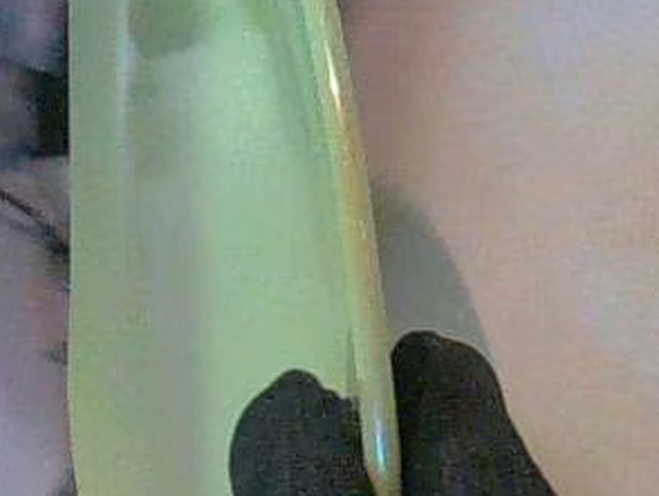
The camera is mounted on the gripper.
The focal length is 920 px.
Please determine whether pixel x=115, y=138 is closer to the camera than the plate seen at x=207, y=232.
No
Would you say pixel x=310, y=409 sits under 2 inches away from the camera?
No
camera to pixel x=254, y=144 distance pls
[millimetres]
Approx. 163 millimetres
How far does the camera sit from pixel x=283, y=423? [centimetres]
Approx. 7.8 centimetres
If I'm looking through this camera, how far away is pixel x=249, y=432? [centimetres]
Approx. 8.0 centimetres
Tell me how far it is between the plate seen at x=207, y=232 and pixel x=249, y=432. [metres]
Approx. 0.103 metres
